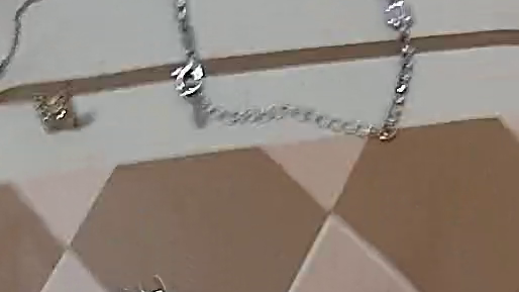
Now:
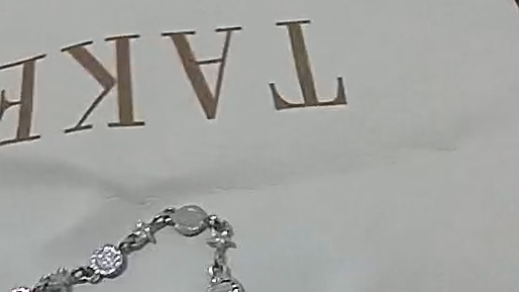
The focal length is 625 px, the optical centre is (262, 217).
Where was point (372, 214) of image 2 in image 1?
out of view
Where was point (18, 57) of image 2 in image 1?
out of view
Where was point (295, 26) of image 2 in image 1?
out of view
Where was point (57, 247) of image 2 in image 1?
out of view
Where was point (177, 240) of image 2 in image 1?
out of view
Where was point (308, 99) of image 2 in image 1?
out of view
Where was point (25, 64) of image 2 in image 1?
out of view
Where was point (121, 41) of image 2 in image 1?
out of view
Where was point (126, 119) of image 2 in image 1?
out of view
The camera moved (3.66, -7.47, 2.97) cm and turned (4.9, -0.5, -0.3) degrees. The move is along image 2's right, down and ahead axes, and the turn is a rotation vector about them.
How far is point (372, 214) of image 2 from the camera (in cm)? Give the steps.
Match in image 1: out of view, so can't triangulate
Depth by eye ≈ 14.3 cm
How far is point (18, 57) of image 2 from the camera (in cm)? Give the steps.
Match in image 1: out of view, so can't triangulate
Depth by eye ≈ 16.0 cm
